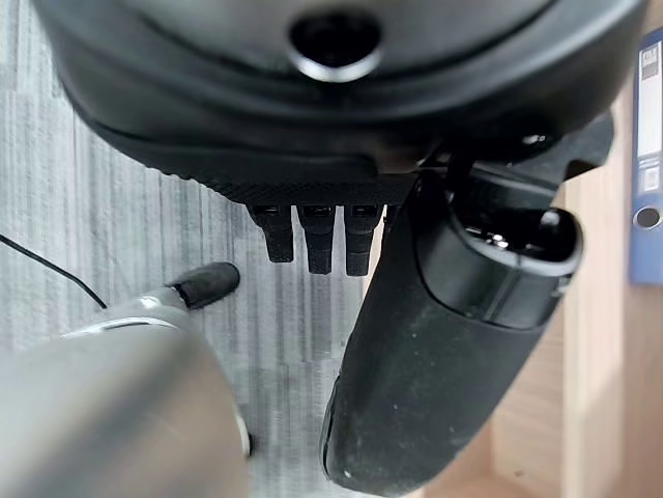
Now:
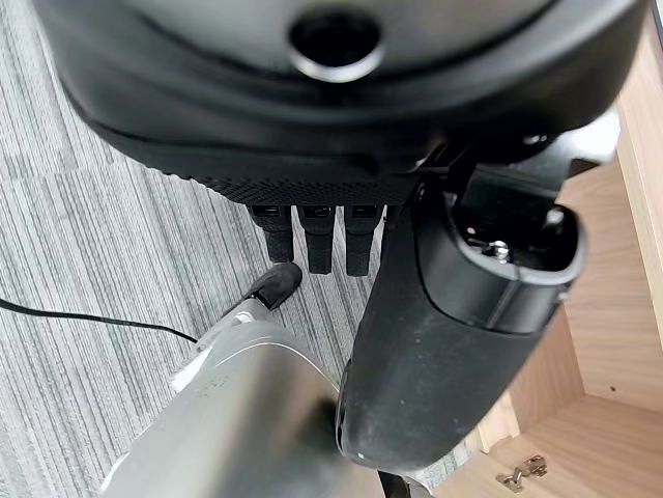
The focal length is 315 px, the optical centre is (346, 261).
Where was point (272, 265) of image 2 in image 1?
[211, 261]
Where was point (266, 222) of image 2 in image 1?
on the gripper
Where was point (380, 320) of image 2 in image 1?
on the gripper
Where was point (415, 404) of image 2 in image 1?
on the gripper
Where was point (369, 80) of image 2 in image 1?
on the gripper
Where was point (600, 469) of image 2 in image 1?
out of view
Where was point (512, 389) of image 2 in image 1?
hidden
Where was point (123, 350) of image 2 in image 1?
[4, 307]
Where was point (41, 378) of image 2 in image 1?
out of view
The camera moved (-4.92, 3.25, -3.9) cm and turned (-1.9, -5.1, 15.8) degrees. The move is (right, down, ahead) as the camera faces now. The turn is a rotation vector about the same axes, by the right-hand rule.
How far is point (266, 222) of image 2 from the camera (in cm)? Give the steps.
Same point in image 1: it moves with the camera, so can't triangulate
Depth by eye ≈ 13.5 cm
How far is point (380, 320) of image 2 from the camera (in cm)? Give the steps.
Same point in image 1: it moves with the camera, so can't triangulate
Depth by eye ≈ 6.8 cm
